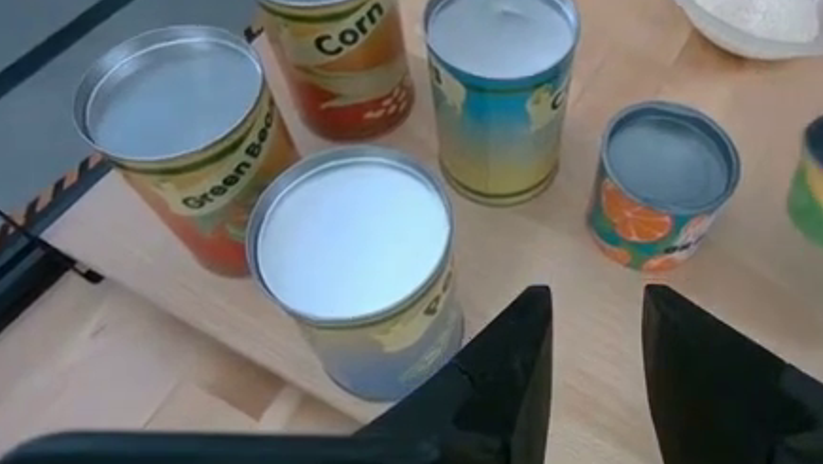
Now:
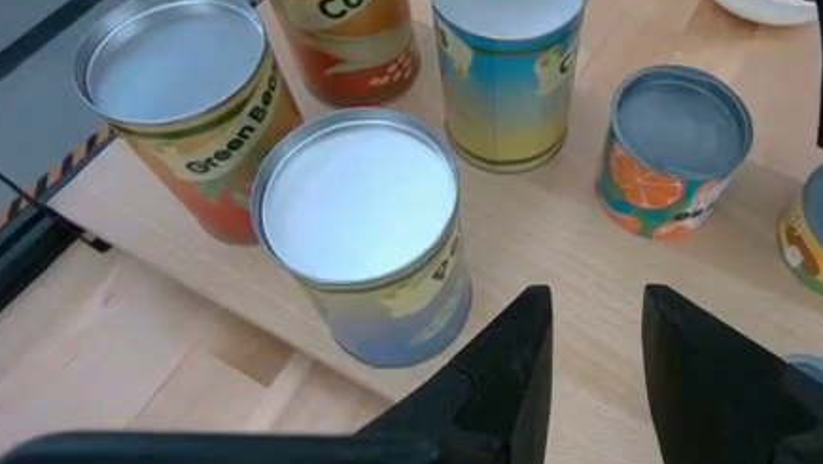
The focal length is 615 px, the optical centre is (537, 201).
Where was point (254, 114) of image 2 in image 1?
[250, 150]
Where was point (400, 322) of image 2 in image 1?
[392, 357]
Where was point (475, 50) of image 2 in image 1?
[468, 88]
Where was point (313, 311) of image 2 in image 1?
[305, 346]
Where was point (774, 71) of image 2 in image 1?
[761, 104]
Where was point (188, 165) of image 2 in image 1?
[184, 201]
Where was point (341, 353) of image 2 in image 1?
[333, 386]
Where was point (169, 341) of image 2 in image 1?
[159, 374]
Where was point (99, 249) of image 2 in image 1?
[91, 280]
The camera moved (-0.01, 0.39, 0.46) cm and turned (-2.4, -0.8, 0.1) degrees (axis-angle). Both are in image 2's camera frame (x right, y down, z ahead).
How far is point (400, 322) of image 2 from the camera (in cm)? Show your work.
Same point in image 1: (392, 357)
Lens distortion: small
Corrected for the turn = (392, 357) rotated by (2.4, 0.8, -0.1) degrees = (403, 330)
Parallax in y = 330 − 322 = 8 px, too small to triangulate
Depth by eye ≈ 22.5 cm
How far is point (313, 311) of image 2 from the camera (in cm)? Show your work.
Same point in image 1: (305, 346)
Lens distortion: small
Corrected for the turn = (305, 346) rotated by (2.4, 0.8, -0.1) degrees = (317, 319)
Parallax in y = 319 − 311 = 8 px, too small to triangulate
Depth by eye ≈ 28.4 cm
